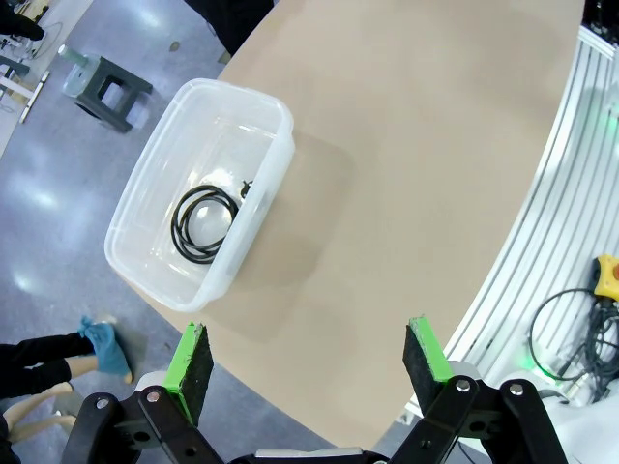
Query: I want to know how far the table seen at <417, 146> is from point <423, 103>. Answer in inches.
Result: It comes to 3.2 inches.
Query: Nearer to camera: point <342, 358>, or point <567, 188>?
Result: Point <342, 358> is in front.
Query: What's the depth to the table seen at <417, 146>? Answer in inches.
Result: About 20.8 inches from the camera.
Query: I'm trying to figure out if point <30, 238> or point <403, 108> is closer to the camera. Which?
Result: Point <403, 108> is nearer the lens.
Query: Is point <460, 257> at less than 50 inches from the camera? Yes or no?
Result: Yes
Query: What is the direct line distance between point <403, 108> and point <460, 257>? Answer in inches.
Result: ~10.2 inches
Query: I want to know how far point <284, 195> is from the camera. Answer in inches.
Result: Depth: 22.3 inches.
